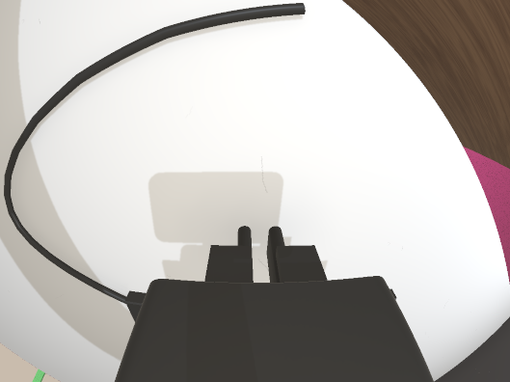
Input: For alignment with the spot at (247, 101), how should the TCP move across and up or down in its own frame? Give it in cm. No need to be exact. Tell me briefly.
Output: Translate 1 centimeter to the left and 7 centimeters up.
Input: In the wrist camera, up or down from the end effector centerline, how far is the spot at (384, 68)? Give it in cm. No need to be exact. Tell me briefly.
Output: About 9 centimeters up.
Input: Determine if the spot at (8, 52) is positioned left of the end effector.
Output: yes
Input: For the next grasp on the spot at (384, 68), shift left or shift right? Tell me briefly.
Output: Easy: right.
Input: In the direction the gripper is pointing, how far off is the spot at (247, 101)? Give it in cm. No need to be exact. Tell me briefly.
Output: The spot at (247, 101): 1 centimeter.
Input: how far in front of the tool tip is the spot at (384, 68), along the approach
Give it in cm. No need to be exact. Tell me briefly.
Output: Roughly 1 centimeter.
